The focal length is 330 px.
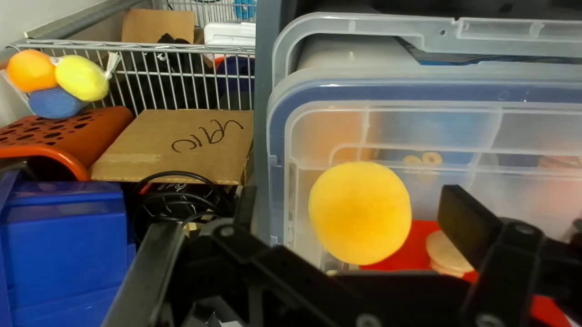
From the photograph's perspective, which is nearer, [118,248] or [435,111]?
[435,111]

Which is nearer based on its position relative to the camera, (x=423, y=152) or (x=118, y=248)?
(x=423, y=152)

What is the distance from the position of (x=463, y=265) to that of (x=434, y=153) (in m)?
0.075

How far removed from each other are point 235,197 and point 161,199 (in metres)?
0.099

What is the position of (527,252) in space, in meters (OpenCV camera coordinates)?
(0.068, 0.026, 0.096)

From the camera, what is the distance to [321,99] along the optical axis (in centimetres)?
21.7

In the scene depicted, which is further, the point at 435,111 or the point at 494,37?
the point at 494,37

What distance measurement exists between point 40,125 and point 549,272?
0.686m

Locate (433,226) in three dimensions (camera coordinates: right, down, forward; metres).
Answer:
(0.110, 0.048, 0.258)

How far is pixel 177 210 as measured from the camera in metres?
0.451

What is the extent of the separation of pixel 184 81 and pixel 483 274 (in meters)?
0.589

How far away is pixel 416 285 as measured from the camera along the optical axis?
9.1 cm

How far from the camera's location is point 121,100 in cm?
62.0

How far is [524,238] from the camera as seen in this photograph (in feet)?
0.360

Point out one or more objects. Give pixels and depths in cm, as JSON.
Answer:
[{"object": "round yellow ball", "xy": [359, 213], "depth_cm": 20.1}]

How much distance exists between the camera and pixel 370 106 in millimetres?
216

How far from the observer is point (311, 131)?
0.228 meters

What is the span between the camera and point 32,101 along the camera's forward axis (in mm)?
566
